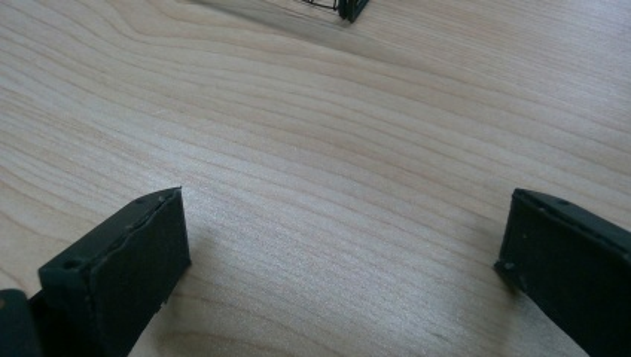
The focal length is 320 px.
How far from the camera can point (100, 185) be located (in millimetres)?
107

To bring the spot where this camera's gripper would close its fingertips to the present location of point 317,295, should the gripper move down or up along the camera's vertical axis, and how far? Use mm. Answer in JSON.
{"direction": "down", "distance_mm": 27}

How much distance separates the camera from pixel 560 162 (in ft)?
0.368

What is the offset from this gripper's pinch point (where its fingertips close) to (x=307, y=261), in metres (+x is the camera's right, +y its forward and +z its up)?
(-0.011, -0.016, -0.018)

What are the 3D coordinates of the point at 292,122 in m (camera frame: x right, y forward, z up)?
(-0.008, 0.118, 0.020)

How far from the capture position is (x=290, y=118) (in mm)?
119

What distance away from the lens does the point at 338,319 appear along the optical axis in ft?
0.293

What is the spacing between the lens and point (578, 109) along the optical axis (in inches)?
4.82

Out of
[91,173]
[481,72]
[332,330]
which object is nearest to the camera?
[332,330]

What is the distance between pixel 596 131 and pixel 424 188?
70 mm

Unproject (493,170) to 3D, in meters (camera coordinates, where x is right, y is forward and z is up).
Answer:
(0.061, 0.111, 0.003)

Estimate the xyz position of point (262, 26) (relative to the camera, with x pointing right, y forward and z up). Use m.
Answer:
(-0.023, 0.142, 0.067)

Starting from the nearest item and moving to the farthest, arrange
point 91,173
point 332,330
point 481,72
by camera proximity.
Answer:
point 332,330, point 91,173, point 481,72

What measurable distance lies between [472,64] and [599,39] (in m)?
0.060

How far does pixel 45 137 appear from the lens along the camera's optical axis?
0.375 feet

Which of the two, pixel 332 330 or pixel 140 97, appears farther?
pixel 140 97

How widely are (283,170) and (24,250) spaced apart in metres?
0.081

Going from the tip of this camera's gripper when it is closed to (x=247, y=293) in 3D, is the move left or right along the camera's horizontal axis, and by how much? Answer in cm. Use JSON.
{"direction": "left", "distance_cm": 2.8}

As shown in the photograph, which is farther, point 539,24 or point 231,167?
point 539,24

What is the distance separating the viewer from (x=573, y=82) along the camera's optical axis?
128mm

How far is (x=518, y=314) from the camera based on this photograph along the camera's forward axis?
8.5 cm

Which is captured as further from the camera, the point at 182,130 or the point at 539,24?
the point at 539,24

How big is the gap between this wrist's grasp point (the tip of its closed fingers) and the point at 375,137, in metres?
0.025

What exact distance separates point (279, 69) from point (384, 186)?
0.064 m

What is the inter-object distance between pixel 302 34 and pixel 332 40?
0.013m

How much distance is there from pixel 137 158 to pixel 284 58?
0.223 feet

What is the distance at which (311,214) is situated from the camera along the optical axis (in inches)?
4.05
